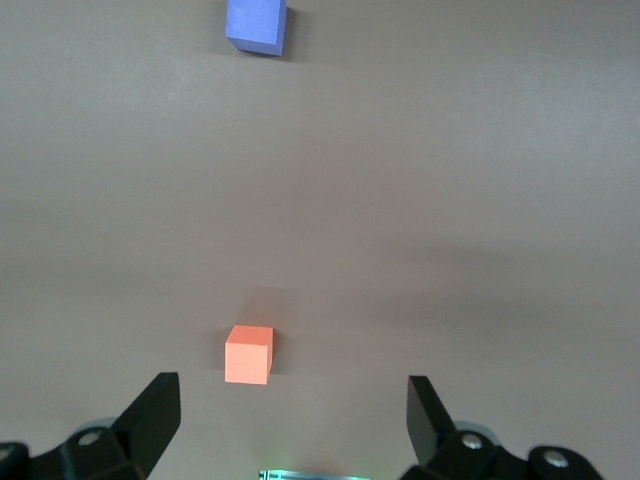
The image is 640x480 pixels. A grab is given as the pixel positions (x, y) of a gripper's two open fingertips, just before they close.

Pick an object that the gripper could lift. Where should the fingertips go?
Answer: [[223, 351], [277, 355]]

